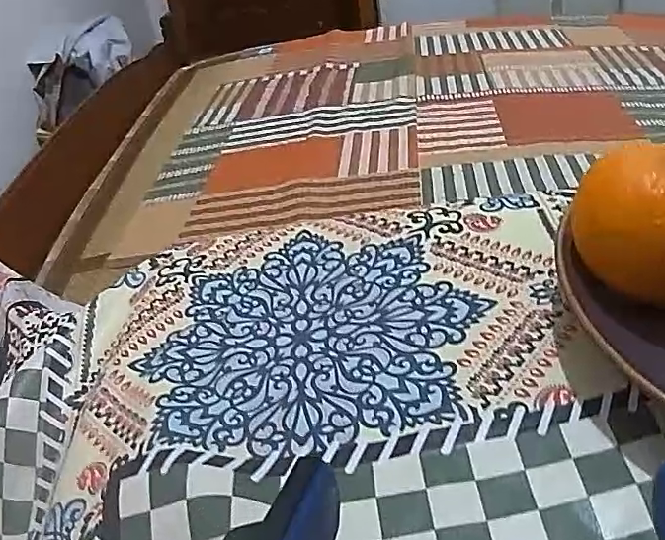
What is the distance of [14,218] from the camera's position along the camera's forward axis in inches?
25.59

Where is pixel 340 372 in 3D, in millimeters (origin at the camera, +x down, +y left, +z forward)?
(36, -2, 217)

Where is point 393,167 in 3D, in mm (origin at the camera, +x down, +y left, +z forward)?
(-123, -71, 723)

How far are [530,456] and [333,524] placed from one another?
8.3 centimetres

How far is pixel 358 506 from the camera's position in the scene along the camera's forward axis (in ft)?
0.554

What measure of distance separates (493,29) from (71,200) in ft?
2.762

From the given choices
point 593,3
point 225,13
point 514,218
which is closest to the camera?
point 514,218

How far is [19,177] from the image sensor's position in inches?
26.73

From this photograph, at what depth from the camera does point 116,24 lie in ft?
5.755

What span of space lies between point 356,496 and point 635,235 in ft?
0.385

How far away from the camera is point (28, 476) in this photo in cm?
22.4

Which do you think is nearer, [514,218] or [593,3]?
[514,218]

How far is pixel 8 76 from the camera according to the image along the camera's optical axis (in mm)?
1519

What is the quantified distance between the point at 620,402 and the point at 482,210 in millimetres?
127

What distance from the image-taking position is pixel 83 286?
66.1 cm

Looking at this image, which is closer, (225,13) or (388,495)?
(388,495)

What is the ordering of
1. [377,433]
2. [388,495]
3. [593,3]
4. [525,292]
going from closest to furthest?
[388,495]
[377,433]
[525,292]
[593,3]

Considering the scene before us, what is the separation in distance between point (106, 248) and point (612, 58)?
85.1 cm

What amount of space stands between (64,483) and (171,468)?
57 millimetres

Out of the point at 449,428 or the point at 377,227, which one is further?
the point at 377,227

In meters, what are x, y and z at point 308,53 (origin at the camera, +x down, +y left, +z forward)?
(-0.427, 0.064, 1.163)

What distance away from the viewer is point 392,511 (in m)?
0.165

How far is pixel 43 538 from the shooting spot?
0.609 feet
